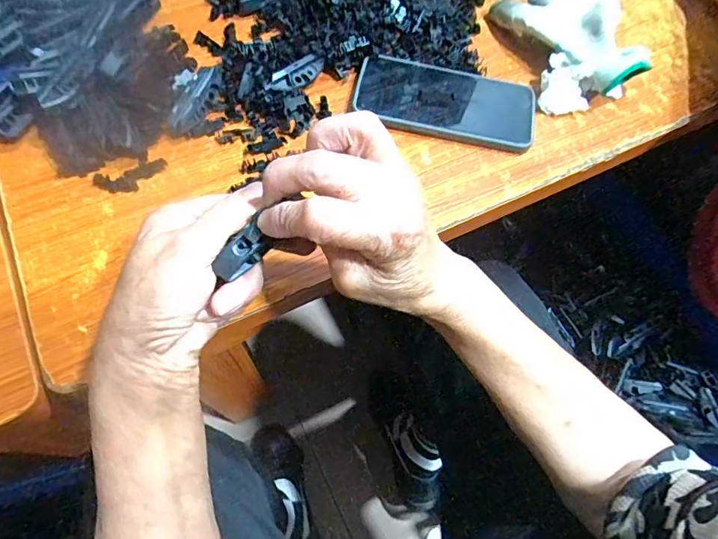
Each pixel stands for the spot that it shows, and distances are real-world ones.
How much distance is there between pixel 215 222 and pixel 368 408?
0.688 m

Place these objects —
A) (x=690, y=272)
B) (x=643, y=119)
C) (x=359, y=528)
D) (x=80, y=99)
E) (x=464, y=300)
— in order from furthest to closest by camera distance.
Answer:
(x=359, y=528) → (x=690, y=272) → (x=643, y=119) → (x=80, y=99) → (x=464, y=300)

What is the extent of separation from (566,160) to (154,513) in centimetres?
41.2

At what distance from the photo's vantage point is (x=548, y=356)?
32.0 cm

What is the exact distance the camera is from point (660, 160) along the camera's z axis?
2.051 ft

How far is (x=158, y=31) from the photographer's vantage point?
1.447 feet

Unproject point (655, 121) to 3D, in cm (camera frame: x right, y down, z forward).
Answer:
(28.3, -14.2, 43.8)

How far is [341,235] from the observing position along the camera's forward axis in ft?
0.737

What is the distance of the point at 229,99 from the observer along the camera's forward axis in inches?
16.20

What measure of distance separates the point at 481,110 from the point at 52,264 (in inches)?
14.81

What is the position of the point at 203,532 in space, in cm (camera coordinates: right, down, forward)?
(-9.0, 15.3, 26.6)

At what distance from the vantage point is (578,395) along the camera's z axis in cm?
31.7

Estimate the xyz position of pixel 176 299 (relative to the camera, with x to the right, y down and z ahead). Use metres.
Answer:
(-0.098, 0.016, 0.245)

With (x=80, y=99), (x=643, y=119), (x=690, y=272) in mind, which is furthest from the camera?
(x=690, y=272)

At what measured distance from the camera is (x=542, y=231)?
0.785m

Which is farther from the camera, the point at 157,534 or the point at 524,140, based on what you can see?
the point at 524,140

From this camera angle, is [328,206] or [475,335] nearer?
[328,206]

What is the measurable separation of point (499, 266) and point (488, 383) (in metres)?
0.526

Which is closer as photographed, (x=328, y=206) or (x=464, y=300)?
(x=328, y=206)

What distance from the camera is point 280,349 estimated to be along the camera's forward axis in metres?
0.911

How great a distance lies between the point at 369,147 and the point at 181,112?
0.754 feet

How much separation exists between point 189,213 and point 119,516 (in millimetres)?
167

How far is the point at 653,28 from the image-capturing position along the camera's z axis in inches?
19.70
